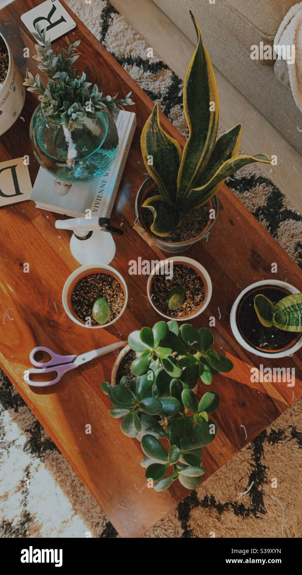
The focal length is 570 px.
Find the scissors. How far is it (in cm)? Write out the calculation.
Position in the image: (63, 362)
Endpoints: (24, 374), (126, 343)
Apparent span = √((126 − 24)² + (374 − 343)²) = 107 px
Physical span ≈ 17.5 cm
Depth = focal length × physical span ÷ apparent span = 570 × 17.5 ÷ 107 = 93.2 cm
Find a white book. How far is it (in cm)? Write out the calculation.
Position in the image: (88, 190)
Endpoints: (48, 211), (135, 128)
Apparent span = √((135 − 48)² + (211 − 128)²) = 120 px
Physical span ≈ 19.8 cm
Depth = focal length × physical span ÷ apparent span = 570 × 19.8 ÷ 120 = 94.0 cm
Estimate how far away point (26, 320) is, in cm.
96.4
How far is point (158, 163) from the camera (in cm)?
82.6
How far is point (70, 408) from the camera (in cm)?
94.3
